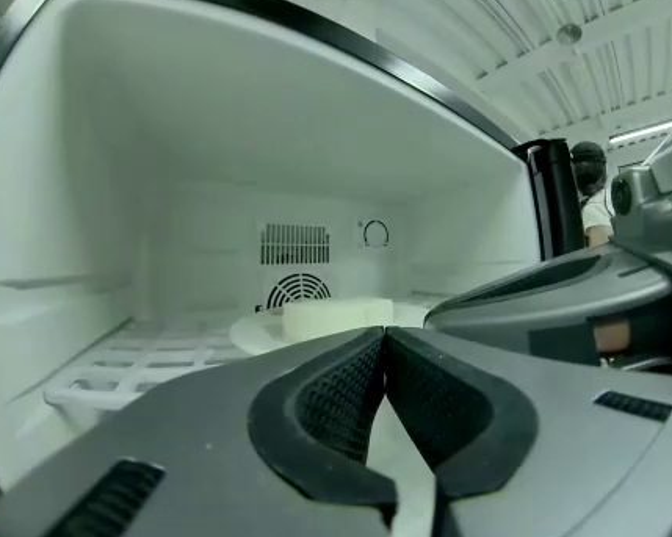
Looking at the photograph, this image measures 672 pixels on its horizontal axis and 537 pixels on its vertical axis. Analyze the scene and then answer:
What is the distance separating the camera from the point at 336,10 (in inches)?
52.56

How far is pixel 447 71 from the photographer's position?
196.1 cm

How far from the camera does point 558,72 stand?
5.609 ft

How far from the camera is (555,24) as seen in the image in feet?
3.299

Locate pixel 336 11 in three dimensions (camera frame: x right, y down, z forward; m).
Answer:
(-0.127, -2.193, 1.342)

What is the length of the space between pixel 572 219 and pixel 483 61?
3.507 metres

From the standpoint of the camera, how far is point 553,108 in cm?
253.6

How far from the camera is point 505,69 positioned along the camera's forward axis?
1.941m

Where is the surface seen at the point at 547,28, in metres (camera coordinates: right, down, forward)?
(2.317, -2.644, 1.115)

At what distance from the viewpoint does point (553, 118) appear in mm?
2817

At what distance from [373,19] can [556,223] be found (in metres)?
2.495

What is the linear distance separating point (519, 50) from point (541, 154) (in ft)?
11.312

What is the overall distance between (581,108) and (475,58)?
282.6 cm

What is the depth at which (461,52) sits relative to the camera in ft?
6.251

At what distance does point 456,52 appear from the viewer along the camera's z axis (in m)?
1.927

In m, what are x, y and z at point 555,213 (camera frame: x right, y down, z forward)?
(0.329, -0.068, 0.259)
